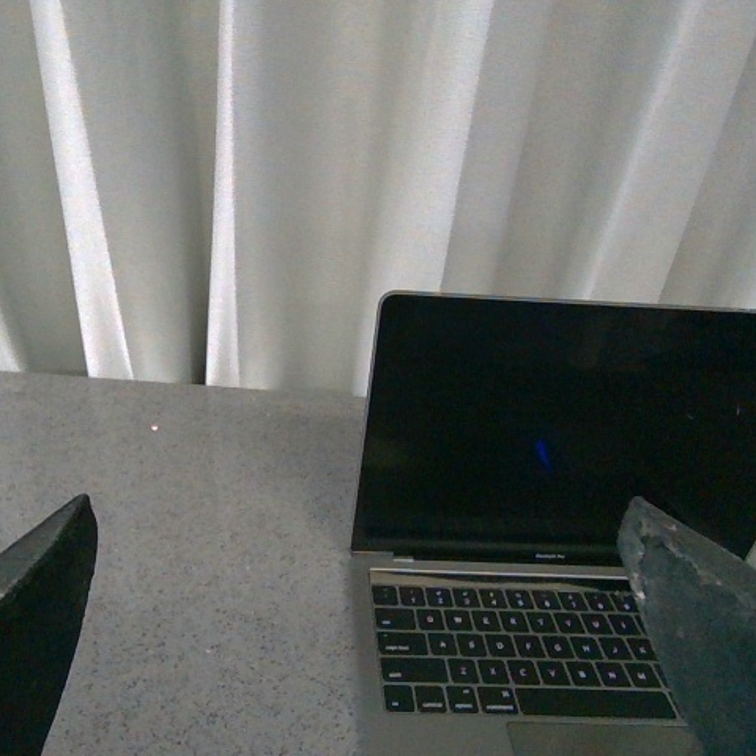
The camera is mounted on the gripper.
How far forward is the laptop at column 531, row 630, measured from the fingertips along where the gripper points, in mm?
About 201 millimeters.
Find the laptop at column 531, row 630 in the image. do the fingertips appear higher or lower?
Higher.
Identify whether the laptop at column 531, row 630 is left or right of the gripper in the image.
Right.
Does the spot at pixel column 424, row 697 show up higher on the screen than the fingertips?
No.
